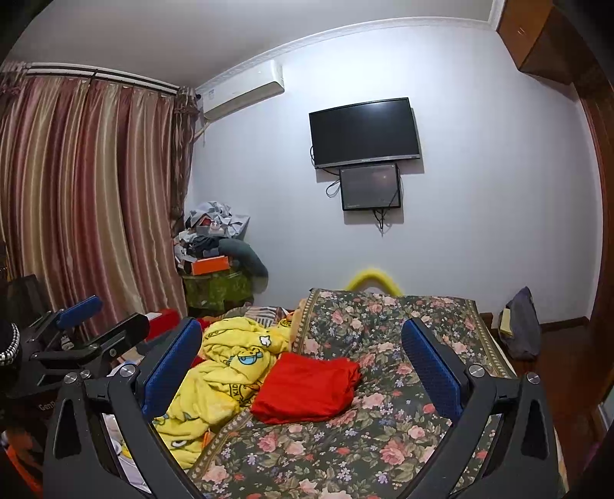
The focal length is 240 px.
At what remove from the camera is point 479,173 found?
112.9cm

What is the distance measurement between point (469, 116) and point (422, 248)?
989mm

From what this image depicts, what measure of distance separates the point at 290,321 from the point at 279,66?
6.282 ft

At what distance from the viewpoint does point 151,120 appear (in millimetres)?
1564

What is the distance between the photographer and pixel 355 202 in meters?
1.463

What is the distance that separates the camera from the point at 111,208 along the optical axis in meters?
1.310

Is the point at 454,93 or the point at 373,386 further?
the point at 454,93

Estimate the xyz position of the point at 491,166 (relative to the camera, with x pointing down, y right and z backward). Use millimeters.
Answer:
(-562, 1241, -1076)

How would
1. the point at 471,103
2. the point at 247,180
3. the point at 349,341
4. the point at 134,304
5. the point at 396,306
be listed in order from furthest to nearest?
the point at 247,180, the point at 134,304, the point at 471,103, the point at 396,306, the point at 349,341

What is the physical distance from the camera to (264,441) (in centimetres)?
37.0

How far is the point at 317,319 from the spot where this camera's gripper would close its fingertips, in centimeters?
68.0

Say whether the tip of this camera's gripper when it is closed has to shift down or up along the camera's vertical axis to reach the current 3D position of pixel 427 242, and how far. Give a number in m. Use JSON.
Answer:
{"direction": "up", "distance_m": 0.112}

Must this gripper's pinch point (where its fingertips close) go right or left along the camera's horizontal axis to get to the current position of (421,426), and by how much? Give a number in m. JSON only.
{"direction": "right", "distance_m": 0.225}

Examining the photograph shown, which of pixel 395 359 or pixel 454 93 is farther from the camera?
pixel 454 93

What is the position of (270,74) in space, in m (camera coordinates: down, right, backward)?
(-1.389, -0.226, -1.444)

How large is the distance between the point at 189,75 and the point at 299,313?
2.343m

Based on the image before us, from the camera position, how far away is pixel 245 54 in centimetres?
149.9

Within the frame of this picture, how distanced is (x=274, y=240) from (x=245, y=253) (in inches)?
9.96

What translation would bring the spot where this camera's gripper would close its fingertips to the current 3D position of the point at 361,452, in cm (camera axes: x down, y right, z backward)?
(29.7, 10.2, -15.2)

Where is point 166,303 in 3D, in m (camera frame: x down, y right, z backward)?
(0.394, -1.058, -1.636)

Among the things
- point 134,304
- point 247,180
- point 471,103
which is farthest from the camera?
point 247,180

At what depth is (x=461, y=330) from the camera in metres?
0.633

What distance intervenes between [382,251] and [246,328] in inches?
43.03

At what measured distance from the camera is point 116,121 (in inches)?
49.05

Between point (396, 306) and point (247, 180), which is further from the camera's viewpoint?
point (247, 180)

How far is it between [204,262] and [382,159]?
135.7 centimetres

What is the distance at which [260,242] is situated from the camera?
1.916 meters
